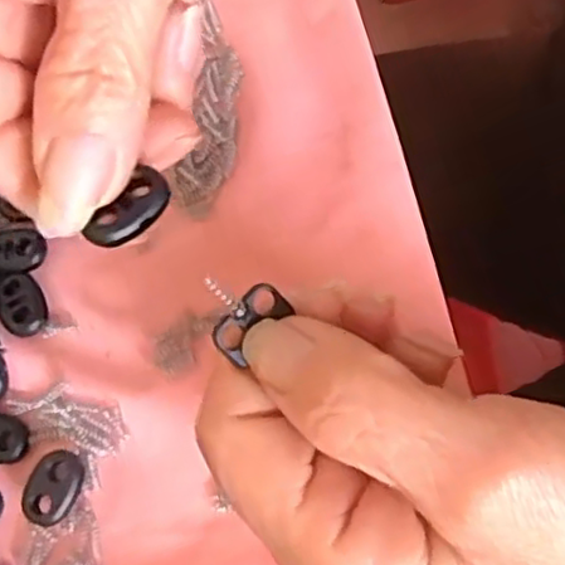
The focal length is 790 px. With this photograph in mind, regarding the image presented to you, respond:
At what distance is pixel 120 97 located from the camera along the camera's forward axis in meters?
0.166

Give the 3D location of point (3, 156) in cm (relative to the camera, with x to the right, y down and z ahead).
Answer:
(-6.1, -2.7, 17.4)

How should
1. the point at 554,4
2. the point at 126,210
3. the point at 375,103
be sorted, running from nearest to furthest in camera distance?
1. the point at 126,210
2. the point at 375,103
3. the point at 554,4

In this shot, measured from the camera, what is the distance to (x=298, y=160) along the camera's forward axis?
254 millimetres

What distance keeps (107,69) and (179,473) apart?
0.124 metres

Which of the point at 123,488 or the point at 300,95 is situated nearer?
the point at 123,488

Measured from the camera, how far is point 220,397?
0.168m

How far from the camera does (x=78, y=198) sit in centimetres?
17.0

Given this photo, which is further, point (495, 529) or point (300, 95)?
point (300, 95)

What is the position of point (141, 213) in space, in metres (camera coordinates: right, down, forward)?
(-0.031, -0.015, 0.177)

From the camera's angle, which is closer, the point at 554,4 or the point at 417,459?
the point at 417,459

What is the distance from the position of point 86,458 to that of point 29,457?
18 mm

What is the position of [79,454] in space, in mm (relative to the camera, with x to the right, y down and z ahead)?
(-60, 52, 238)

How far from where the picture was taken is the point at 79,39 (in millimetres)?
159

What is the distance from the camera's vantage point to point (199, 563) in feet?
0.738

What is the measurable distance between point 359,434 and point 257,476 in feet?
0.086

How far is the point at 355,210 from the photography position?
247 mm

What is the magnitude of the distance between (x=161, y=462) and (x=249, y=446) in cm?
8.3

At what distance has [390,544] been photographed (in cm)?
15.3

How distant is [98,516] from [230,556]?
0.137ft

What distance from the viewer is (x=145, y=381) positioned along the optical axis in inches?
9.56

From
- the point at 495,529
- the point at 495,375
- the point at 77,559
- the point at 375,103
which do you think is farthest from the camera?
the point at 495,375

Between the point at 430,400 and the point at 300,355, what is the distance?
1.13 inches
